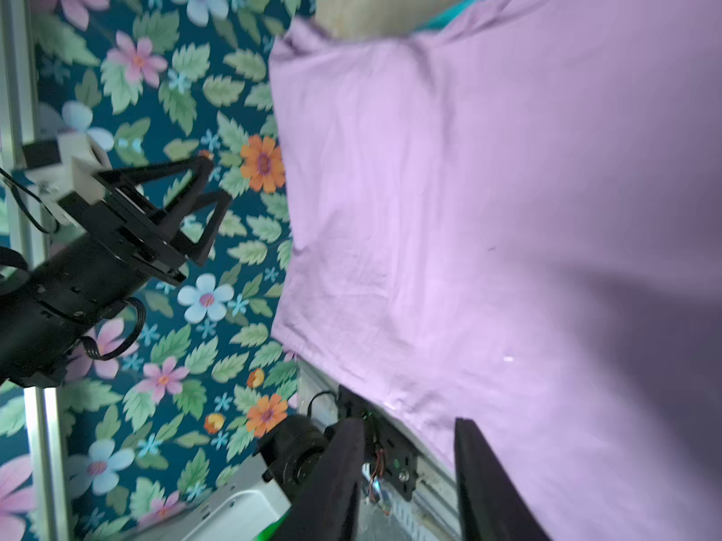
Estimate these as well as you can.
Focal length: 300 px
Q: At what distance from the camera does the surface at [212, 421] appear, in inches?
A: 25.5 inches
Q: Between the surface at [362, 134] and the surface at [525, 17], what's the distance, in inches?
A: 3.9 inches
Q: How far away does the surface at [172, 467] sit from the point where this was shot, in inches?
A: 24.5 inches
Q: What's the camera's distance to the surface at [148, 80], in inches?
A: 20.3 inches
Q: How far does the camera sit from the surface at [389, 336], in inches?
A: 7.5 inches
